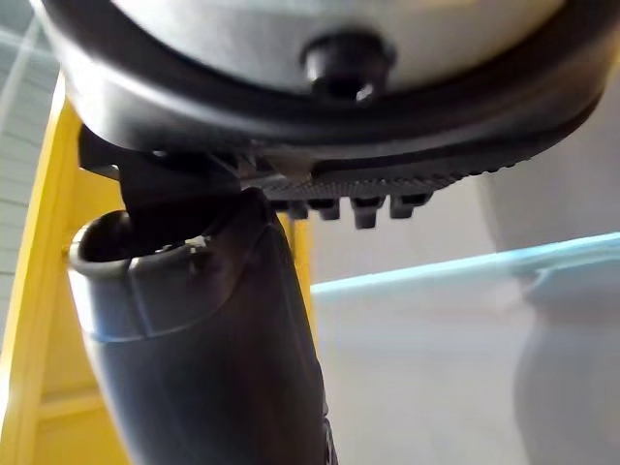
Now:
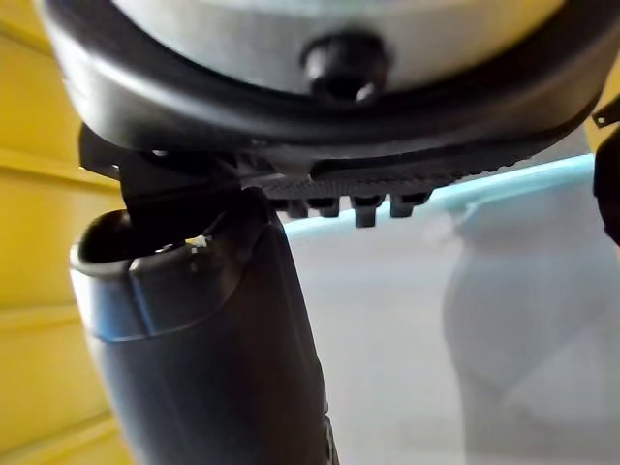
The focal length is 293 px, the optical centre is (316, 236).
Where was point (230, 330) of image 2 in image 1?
on the gripper
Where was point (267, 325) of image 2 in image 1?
on the gripper
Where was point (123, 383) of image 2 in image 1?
on the gripper
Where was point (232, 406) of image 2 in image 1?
on the gripper
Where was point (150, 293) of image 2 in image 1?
on the gripper
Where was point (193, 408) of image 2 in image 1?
on the gripper
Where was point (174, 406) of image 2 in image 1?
on the gripper
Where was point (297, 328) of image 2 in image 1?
on the gripper
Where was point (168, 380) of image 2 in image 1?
on the gripper
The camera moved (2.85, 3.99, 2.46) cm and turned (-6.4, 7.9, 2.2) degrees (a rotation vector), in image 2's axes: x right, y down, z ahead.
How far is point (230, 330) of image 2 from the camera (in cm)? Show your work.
In image 1: it moves with the camera, so can't triangulate
Estimated depth ~ 6.2 cm
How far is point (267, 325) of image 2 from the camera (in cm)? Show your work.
In image 1: it moves with the camera, so can't triangulate
Estimated depth ~ 7.0 cm
